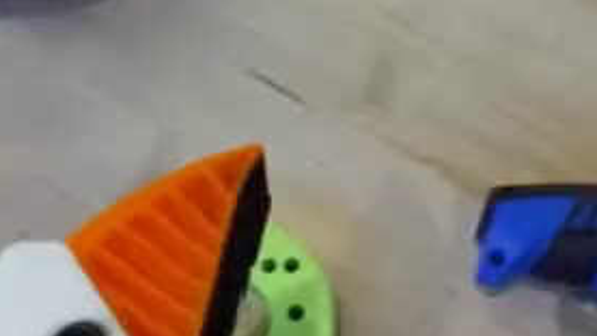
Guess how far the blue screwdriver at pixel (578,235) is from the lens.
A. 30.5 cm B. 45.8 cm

A.

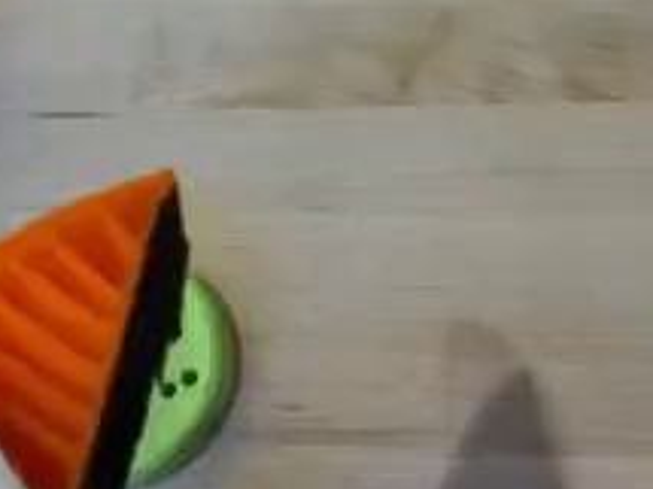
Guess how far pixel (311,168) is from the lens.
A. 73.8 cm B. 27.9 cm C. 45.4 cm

C.

